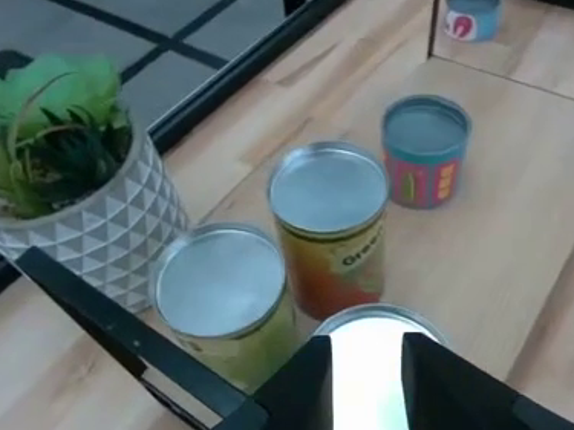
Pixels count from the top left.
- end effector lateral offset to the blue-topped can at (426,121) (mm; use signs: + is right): 67
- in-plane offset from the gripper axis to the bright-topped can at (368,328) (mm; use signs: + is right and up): (12, -48)
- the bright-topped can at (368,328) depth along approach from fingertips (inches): 4.3
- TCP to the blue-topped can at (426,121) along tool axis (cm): 28.7
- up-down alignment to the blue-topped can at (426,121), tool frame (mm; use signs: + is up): 33
